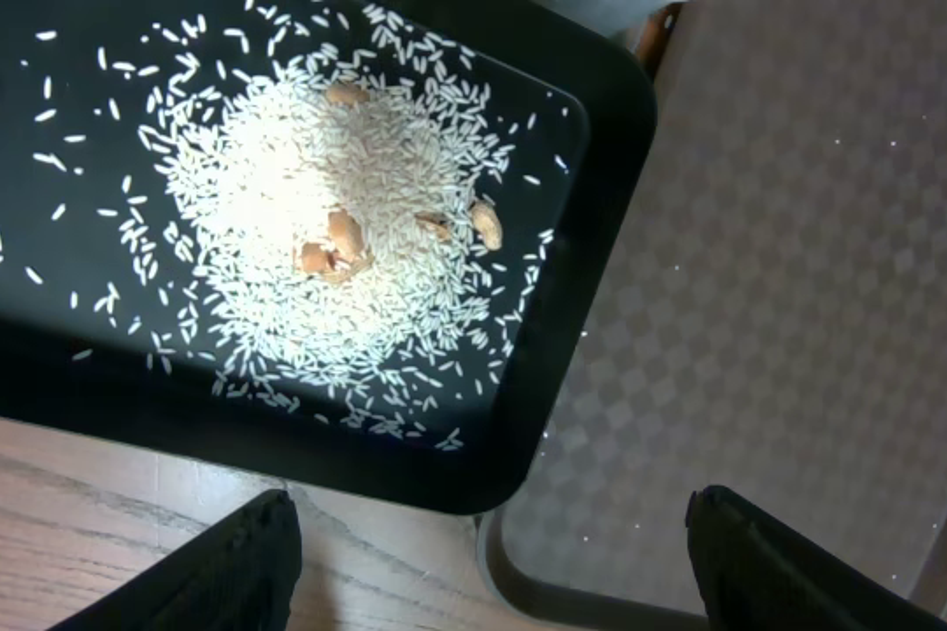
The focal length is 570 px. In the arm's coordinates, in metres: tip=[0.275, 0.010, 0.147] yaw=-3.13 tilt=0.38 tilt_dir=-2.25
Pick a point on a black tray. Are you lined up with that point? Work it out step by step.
Black tray: pixel (4, 374)
Where the gripper would land: (397, 337)
Error right in the image ≈ -0.141 m
Error up in the image ≈ -0.005 m
Image right, in the arm's axes = (cos(yaw), sin(yaw)) = (cos(-3.13), sin(-3.13)) = (-1.000, -0.012)
Image up, in the arm's axes = (-sin(yaw), cos(yaw)) = (0.012, -1.000)
Move = error right × image right + error up × image up = -0.141 × (-1.000, -0.012) + (-0.005) × (0.012, -1.000) = (0.141, 0.007) m
New position = tip + move = (0.275, 0.010) + (0.141, 0.007) = (0.416, 0.017) m
Length of the move = √(0.141² + 0.007²) = 0.141 m
Lined up (within 0.02 m)? 0.141 ≥ 0.02, so no
